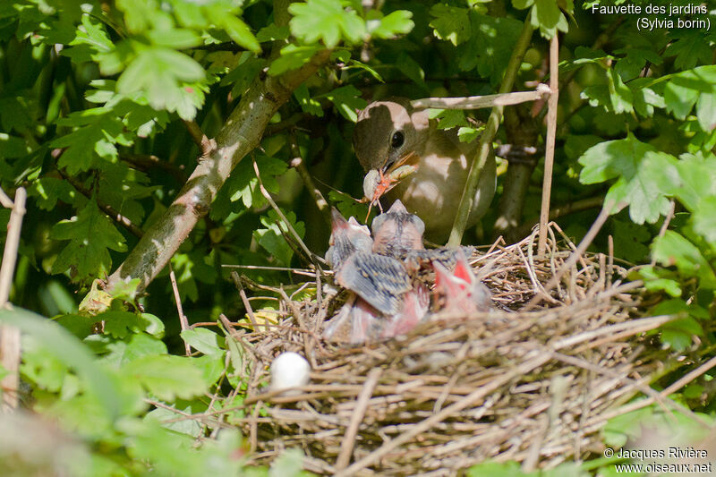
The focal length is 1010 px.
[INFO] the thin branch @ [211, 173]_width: 1.0 centimetres
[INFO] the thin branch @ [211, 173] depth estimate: 31.5 centimetres
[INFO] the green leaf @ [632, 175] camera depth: 28.8 centimetres
